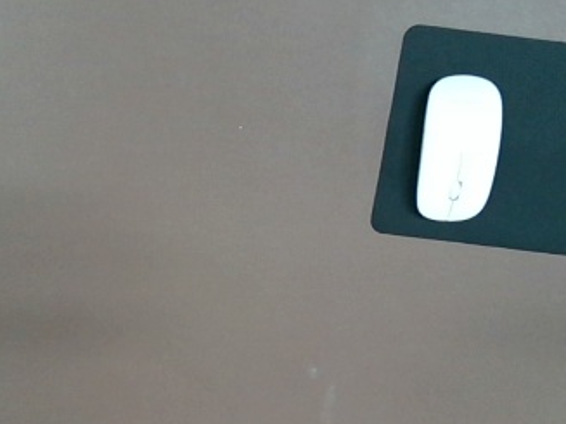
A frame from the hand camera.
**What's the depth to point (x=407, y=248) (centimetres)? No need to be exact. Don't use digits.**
Fifty-seven centimetres.

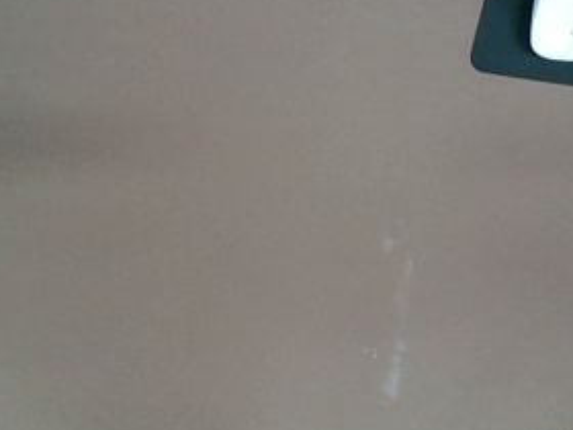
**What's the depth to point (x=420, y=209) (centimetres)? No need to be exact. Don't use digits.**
Fifty-four centimetres.

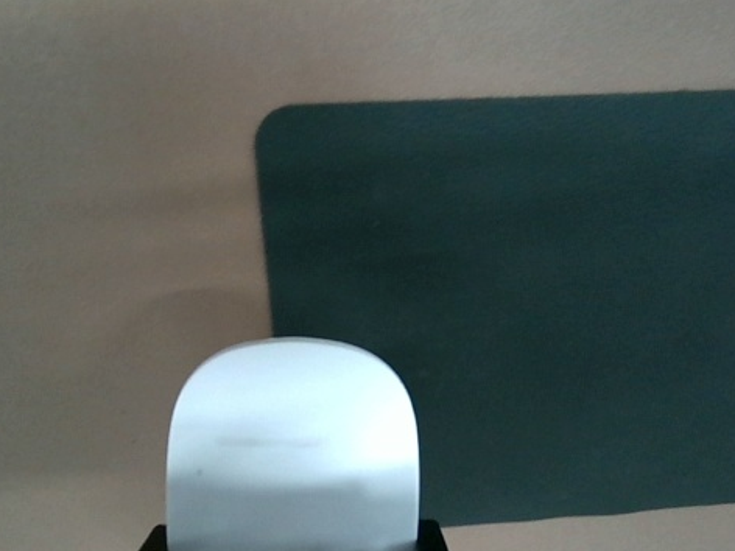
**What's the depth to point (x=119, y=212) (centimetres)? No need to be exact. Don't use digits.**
Seventeen centimetres.

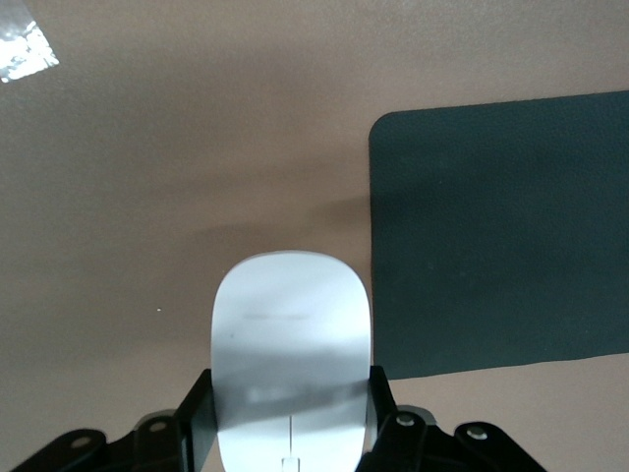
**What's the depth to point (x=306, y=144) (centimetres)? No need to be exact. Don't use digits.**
Seventeen centimetres.

